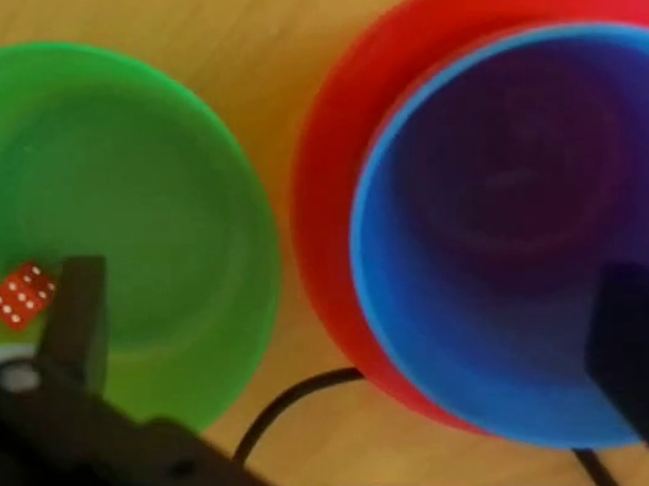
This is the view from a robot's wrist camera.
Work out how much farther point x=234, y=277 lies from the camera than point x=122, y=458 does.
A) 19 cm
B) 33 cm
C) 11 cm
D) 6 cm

A) 19 cm

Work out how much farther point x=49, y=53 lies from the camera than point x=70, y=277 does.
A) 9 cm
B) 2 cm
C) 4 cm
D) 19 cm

A) 9 cm

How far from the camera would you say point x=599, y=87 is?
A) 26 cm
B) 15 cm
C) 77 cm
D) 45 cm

A) 26 cm

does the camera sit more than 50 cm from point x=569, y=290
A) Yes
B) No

B) No

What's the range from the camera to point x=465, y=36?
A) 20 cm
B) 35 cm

A) 20 cm

